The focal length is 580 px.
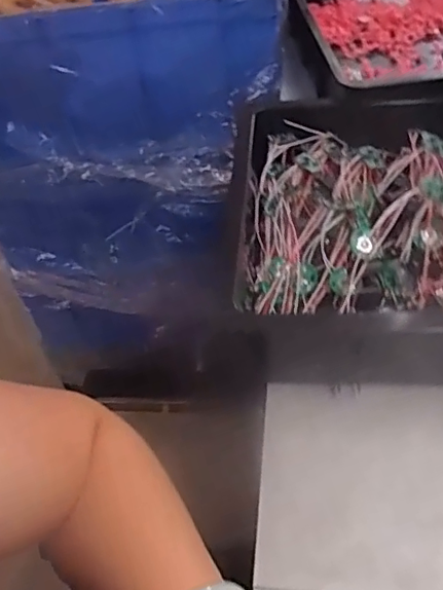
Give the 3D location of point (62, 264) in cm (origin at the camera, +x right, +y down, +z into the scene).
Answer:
(-27.9, -5.4, 100.6)

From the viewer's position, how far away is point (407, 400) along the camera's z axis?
0.447 m

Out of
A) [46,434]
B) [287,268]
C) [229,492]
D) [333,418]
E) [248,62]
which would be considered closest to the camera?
[46,434]

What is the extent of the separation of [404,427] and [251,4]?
55.2 cm

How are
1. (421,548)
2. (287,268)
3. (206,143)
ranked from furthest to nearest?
(206,143)
(287,268)
(421,548)

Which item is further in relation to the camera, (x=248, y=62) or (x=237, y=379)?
(x=237, y=379)

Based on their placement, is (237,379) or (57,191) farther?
(237,379)

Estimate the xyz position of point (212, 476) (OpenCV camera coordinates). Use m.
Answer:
(-0.017, 0.318, 1.051)

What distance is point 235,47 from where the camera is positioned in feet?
2.470

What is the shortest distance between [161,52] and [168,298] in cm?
43.7

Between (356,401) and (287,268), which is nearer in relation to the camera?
(356,401)

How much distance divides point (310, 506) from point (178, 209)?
58.3 centimetres

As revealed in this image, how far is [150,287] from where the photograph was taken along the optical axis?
40.31 inches

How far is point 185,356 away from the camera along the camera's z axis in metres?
1.094

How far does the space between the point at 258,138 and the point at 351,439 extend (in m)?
0.324

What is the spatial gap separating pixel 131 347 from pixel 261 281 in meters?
0.626

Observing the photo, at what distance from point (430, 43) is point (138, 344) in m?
0.723

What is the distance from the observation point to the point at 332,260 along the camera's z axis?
1.710 ft

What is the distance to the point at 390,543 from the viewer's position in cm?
38.5

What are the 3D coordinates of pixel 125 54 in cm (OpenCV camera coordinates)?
(-13.1, -32.8, 76.0)

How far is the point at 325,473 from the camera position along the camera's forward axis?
414mm

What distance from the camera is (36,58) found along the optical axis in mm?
759

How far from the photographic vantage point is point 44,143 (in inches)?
33.81
